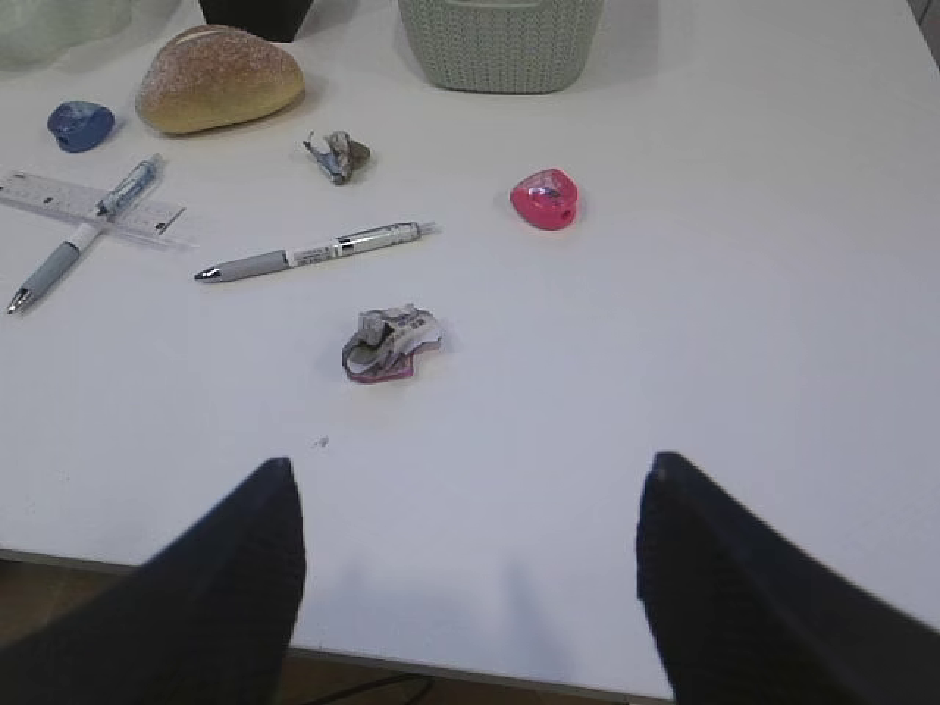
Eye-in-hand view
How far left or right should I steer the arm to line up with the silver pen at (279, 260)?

108 mm to the left

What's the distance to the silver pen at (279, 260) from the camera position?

442 mm

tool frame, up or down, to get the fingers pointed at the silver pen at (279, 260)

down

